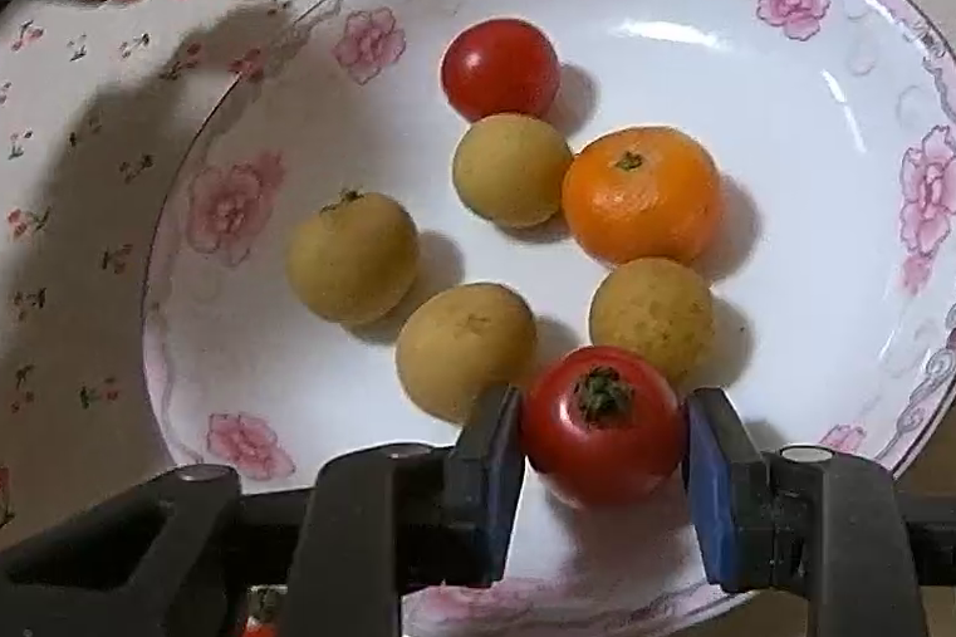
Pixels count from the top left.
Checking: how far is the small smooth red tomato seen at (599, 420) from my camera right now? Round it. Say it as you would aloud. five inches
what's the real distance the white plate seen at (851, 268) to the small smooth red tomato seen at (599, 420)
Round it. Say it as you would aloud. three inches
what is distance of the white plate to the camera
Round it. Say it as you would aloud. eight inches
